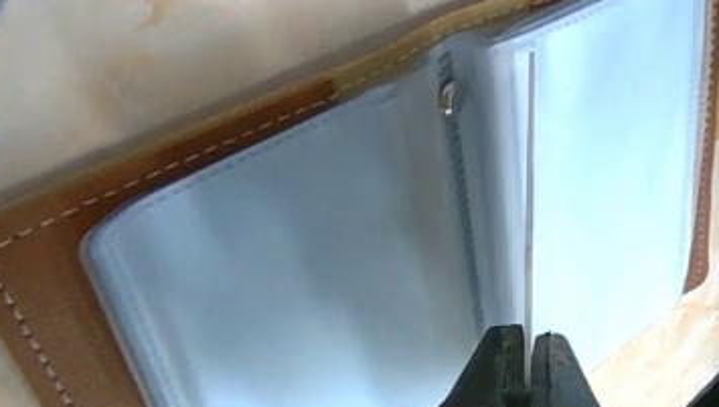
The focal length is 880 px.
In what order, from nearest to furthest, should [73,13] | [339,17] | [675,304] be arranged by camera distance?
1. [73,13]
2. [339,17]
3. [675,304]

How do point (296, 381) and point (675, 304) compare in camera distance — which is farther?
point (675, 304)

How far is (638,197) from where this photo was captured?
0.196 metres

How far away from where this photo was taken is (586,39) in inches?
6.60

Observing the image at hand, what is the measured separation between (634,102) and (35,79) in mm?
116

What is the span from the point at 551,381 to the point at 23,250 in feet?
0.246

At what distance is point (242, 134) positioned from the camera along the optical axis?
0.466 feet

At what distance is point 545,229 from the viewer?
0.181 meters

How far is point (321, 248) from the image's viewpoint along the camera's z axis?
6.06 inches

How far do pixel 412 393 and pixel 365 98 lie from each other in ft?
0.210

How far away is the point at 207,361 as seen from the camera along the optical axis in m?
0.150

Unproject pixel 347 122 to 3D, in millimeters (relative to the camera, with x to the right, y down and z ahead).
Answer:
(-1, -13, 148)

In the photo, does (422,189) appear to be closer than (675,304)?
Yes

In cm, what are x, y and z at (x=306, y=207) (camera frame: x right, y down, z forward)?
(-0.8, 0.1, 14.9)

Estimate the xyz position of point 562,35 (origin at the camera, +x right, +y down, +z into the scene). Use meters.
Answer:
(0.038, -0.032, 0.163)

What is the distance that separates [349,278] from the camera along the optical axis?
16.0 centimetres

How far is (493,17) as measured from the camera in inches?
6.38

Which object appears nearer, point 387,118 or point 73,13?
point 73,13

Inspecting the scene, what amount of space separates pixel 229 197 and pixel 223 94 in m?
0.016

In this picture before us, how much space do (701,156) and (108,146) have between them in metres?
0.145

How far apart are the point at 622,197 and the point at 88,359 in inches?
4.50

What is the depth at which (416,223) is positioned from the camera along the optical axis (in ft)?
0.536

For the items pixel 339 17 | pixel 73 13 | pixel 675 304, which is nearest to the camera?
pixel 73 13
